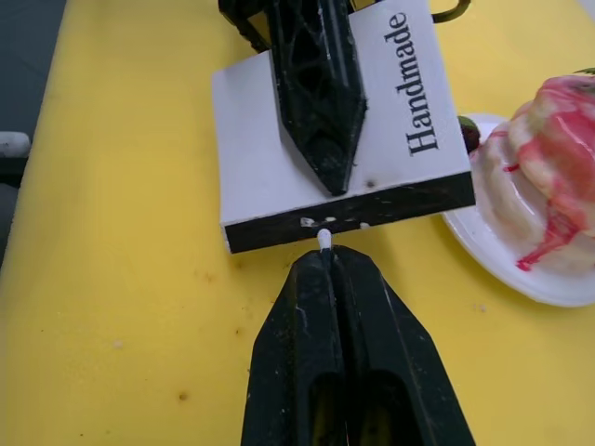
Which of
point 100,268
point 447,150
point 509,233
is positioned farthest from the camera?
point 509,233

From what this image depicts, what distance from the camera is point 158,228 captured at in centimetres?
14.3

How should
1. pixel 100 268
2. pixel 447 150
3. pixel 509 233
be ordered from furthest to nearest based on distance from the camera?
pixel 509 233
pixel 100 268
pixel 447 150

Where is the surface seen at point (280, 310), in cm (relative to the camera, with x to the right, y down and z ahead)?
(-0.3, 1.8, 7.3)

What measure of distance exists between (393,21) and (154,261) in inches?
4.65

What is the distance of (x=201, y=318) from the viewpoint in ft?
0.43

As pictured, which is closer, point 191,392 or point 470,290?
point 191,392

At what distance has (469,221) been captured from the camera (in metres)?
0.18

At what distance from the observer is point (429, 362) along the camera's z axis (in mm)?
62

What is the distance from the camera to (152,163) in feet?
0.51

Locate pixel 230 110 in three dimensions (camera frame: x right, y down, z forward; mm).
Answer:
(-25, -42, 136)

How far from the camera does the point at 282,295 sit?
3.03 inches

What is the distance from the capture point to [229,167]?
0.13 m

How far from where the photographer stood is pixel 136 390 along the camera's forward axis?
0.12m

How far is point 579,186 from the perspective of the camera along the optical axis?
143mm

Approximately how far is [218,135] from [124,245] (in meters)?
0.05

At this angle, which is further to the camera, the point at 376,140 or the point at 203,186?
the point at 203,186

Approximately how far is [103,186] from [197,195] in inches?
1.44

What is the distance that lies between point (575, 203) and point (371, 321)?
0.428 feet

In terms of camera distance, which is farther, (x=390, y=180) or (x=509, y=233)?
(x=509, y=233)

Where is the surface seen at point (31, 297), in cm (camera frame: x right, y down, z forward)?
(-8.8, 2.5, 12.0)

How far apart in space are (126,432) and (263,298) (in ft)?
0.20

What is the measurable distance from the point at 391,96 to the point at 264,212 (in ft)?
0.18
